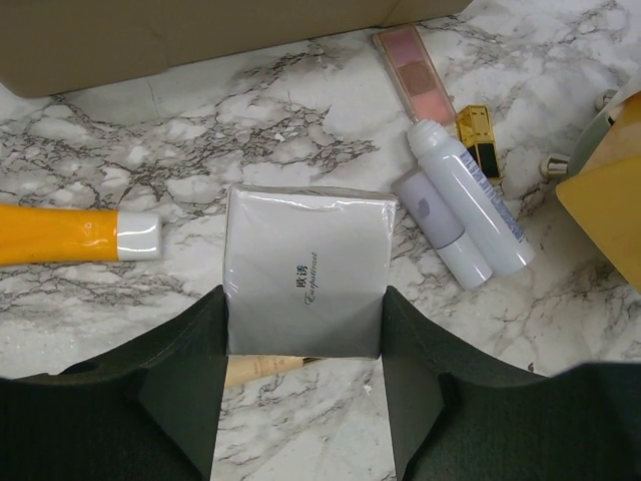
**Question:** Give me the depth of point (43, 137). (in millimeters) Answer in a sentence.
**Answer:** Point (43, 137) sits 280 mm from the camera.

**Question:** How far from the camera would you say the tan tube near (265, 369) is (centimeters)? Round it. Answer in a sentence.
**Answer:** The estimated depth of the tan tube near (265, 369) from the camera is 29 cm.

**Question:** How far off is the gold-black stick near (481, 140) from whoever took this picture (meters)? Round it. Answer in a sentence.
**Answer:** The depth of the gold-black stick near (481, 140) is 0.37 m.

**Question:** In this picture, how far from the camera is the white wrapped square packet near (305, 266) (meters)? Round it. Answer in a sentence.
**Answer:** The white wrapped square packet near (305, 266) is at a depth of 0.13 m.

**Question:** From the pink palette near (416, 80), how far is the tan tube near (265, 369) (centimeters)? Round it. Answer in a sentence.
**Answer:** Taking depth into account, the pink palette near (416, 80) and the tan tube near (265, 369) are 29 cm apart.

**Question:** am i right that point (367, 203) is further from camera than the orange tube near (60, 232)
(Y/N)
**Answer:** N

